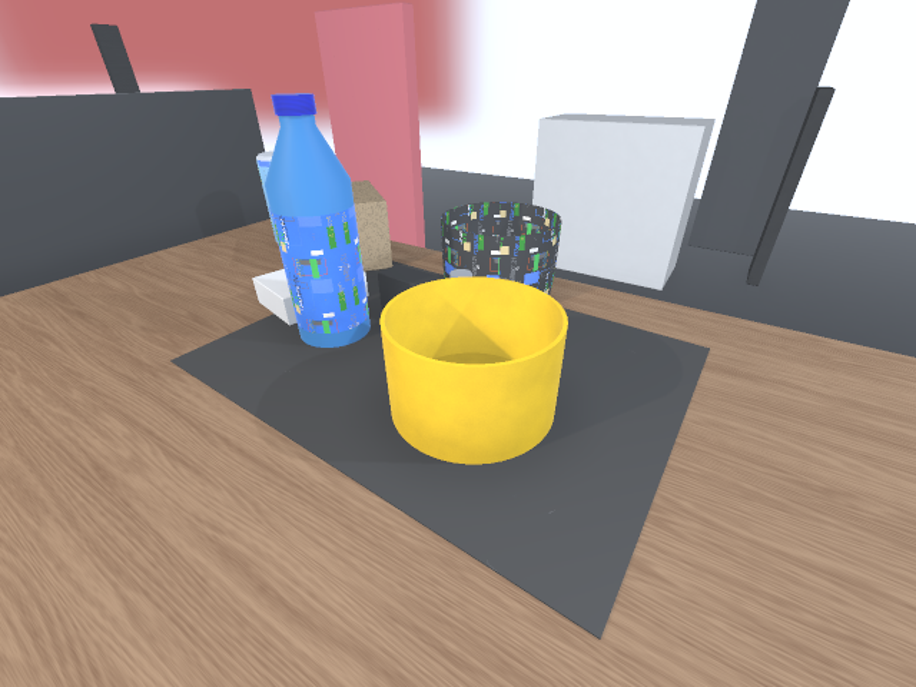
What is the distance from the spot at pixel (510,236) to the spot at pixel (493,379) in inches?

7.8

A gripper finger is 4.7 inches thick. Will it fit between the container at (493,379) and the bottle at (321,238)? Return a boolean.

false

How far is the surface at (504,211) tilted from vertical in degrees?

1

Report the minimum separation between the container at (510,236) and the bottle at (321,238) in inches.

3.6

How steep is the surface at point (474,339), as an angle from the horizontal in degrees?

90

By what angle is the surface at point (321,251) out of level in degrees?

90

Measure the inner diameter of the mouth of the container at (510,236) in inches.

4.8

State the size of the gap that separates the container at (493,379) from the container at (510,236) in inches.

3.0

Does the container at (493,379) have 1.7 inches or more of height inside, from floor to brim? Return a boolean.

true

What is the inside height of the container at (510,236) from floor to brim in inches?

3.2

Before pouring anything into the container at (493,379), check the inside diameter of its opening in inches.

4.6

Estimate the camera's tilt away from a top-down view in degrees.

58

